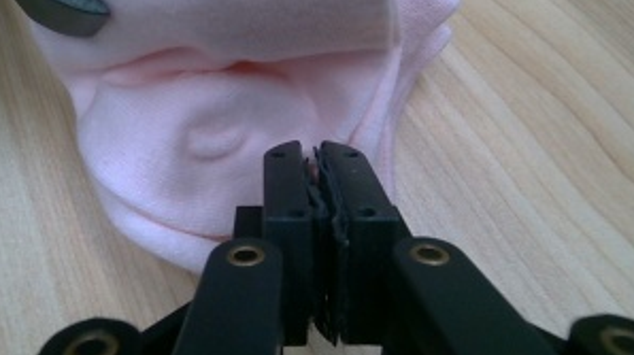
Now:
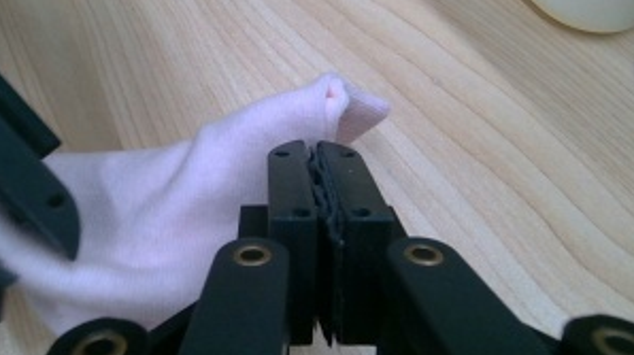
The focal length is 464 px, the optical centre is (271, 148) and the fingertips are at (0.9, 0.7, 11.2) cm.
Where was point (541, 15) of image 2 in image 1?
out of view
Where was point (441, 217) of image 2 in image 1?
[484, 124]
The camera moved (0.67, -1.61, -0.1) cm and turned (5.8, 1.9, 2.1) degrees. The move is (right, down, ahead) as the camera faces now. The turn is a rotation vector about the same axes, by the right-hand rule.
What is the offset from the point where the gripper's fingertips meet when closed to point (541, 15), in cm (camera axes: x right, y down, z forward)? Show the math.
Match in image 1: out of view, so can't triangulate
Depth by eye ~ 18.5 cm
Right of the camera = (x - centre x) * depth / focal length = (541 - 271) * 18.5 / 464 = 10.8 cm
Down from the camera = (y - centre y) * depth / focal length = (15 - 148) * 18.5 / 464 = -5.3 cm
Offset = (right, down, depth) - fingertips = (10.8, -5.3, 18.5) - (0.9, 0.7, 11.2) = (9.9, -6.0, 7.3) cm
Between the fingers? no
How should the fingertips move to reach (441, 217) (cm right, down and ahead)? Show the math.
Match in image 1: (484, 124)
Lens distortion: small
With the camera's turn undone = (484, 124) rotated by (-5.8, -1.9, -2.1) degrees = (465, 164)
Disparity in y = 164 - 217 = -53 px
Pixels from centre = 164 - 148 = 16 px
Depth = (focal length * move down - pixels from centre * move ahead) / disparity = (464 * (-1.61) - 16 * (-0.1)) / (-53) = (-747.04 - (-1.6)) / (-53) = -745.44 / (-53) = 14.1 cm
Right of the camera = (x - centre x) * depth / focal length = (441 - 271) * 14.1 / 464 = 5.2 cm
Down from the camera = (y - centre y) * depth / focal length = (217 - 148) * 14.1 / 464 = 2.1 cm
Offset = (right, down, depth) - fingertips = (5.2, 2.1, 14.1) - (0.9, 0.7, 11.2) = (4.3, 1.4, 2.9) cm
Between the fingers? no
